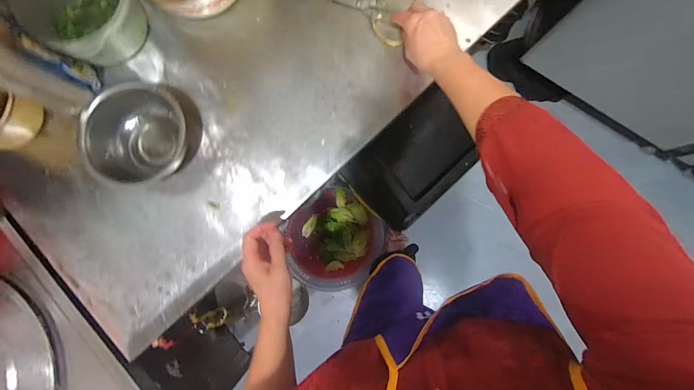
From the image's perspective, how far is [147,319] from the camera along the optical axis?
517 millimetres

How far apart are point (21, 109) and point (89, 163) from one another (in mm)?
204

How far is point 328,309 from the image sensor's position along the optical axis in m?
1.24

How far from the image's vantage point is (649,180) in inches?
48.54

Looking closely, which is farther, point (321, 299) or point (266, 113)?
point (321, 299)

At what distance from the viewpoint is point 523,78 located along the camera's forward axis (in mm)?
1272

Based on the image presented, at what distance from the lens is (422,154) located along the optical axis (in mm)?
729

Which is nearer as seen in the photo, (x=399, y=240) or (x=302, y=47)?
(x=302, y=47)

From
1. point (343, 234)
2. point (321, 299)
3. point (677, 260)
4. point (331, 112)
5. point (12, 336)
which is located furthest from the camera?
point (321, 299)

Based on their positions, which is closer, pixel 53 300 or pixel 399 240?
pixel 53 300

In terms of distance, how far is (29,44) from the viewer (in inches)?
16.55

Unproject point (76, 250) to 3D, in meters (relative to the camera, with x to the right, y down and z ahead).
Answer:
(-0.455, 0.093, 0.521)

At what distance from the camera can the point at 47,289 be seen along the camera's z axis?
22.16 inches

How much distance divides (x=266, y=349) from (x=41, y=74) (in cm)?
50.6

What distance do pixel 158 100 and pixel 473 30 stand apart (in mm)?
532

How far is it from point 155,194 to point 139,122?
0.415 ft

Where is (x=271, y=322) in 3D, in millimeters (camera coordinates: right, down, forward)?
(-102, 171, 415)

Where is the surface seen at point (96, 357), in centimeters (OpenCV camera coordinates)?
(-44.5, 29.0, 55.1)

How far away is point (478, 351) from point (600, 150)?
1354 mm

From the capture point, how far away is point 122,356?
0.53 m

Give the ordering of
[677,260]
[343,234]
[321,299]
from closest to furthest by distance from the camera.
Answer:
[677,260] → [343,234] → [321,299]

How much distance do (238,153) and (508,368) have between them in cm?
46.7

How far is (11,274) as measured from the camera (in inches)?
22.26
